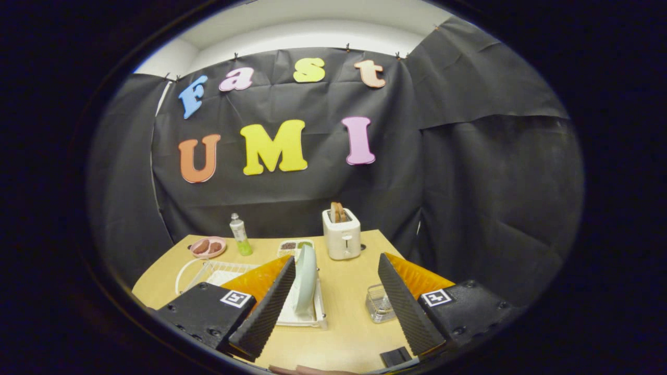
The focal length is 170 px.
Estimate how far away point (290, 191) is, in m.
0.852
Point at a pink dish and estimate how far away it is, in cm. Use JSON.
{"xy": [207, 254], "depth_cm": 51.2}
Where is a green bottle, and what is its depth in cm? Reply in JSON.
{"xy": [237, 225], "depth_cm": 57.2}
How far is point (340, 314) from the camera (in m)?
0.312
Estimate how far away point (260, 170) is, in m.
0.801
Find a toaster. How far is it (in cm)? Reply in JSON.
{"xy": [341, 232], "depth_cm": 57.0}
